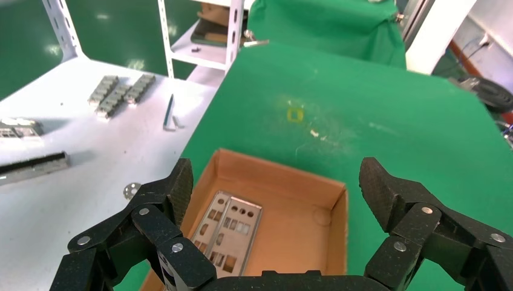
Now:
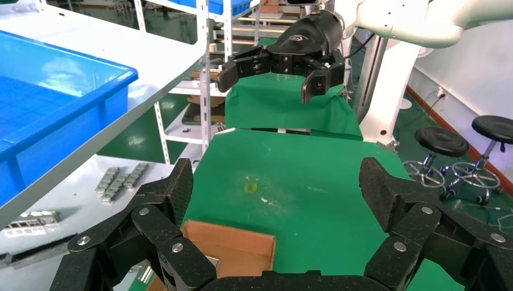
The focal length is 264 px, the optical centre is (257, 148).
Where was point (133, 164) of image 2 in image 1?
[136, 75]
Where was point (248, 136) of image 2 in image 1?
[286, 52]
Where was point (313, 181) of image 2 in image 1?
[374, 117]
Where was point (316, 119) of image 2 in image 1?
[356, 48]
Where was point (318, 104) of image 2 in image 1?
[362, 29]
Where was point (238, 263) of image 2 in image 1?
[287, 214]
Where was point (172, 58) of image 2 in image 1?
out of view
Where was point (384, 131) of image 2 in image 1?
hidden
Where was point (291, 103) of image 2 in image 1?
[330, 25]
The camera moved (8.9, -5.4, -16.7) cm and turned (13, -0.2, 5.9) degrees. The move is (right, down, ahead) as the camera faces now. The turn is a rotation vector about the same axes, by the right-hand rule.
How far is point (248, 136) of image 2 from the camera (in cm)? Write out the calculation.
Same point in image 1: (286, 52)
Lens distortion: small
With the camera's turn undone = (286, 52) rotated by (-13, 0.2, -5.9) degrees = (279, 113)
Shift in x = 279 - 248 = 31 px
Pixels from centre = 279 - 257 = 22 px
Depth = (focal length * move right - pixels from centre * move ahead) / shift = (264 * 8.9 - 22 * (-16.7)) / 31 = (2349.6 - (-367.4)) / 31 = 2717 / 31 = 87.6 cm
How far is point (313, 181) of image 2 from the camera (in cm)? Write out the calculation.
Same point in image 1: (374, 117)
Lens distortion: small
With the camera's turn undone = (374, 117) rotated by (-13, 0.2, -5.9) degrees = (374, 165)
Shift in x = 374 - 313 = 61 px
Pixels from centre = 374 - 257 = 117 px
Depth = (focal length * move right - pixels from centre * move ahead) / shift = (264 * 8.9 - 117 * (-16.7)) / 61 = (2349.6 - (-1953.9)) / 61 = 4303.5 / 61 = 70.5 cm
